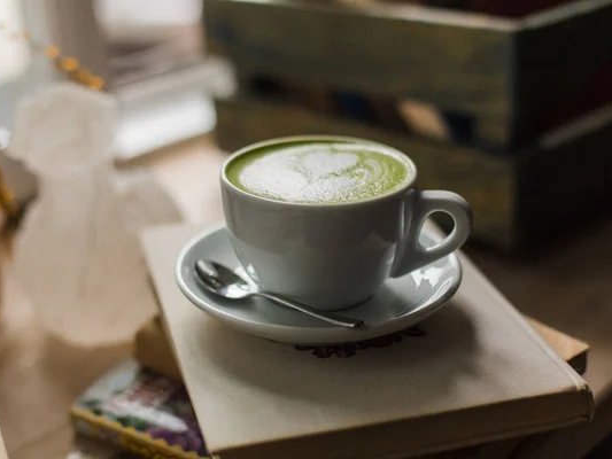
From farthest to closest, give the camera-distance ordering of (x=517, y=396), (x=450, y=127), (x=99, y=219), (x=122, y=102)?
(x=122, y=102)
(x=450, y=127)
(x=99, y=219)
(x=517, y=396)

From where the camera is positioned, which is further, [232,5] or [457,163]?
[232,5]

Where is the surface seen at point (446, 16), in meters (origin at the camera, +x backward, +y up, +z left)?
(-0.79, 0.20, -0.13)

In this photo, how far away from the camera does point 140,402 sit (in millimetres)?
581

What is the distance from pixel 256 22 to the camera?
94 centimetres

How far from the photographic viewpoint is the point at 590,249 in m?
0.83

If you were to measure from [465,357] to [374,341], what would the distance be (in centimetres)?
6

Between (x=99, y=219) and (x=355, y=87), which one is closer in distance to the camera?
(x=99, y=219)

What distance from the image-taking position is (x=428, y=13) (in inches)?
32.0

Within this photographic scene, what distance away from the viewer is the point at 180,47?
1.48m

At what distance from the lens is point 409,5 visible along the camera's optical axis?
0.97 meters

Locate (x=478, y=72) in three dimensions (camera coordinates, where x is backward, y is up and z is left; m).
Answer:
(-0.76, 0.14, -0.15)

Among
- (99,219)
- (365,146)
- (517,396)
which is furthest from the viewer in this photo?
(99,219)

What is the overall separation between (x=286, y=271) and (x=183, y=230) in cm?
18

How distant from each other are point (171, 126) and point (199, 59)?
187 millimetres

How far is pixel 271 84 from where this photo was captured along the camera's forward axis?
997 mm

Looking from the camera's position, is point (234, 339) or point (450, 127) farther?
point (450, 127)

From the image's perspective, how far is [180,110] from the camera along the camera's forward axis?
121 cm

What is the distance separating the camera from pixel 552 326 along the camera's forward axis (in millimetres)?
705

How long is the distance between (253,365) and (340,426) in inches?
3.0

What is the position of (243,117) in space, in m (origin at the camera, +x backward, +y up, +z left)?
(-0.98, 0.13, 0.07)

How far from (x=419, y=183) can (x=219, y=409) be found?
43 centimetres

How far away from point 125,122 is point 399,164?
69cm
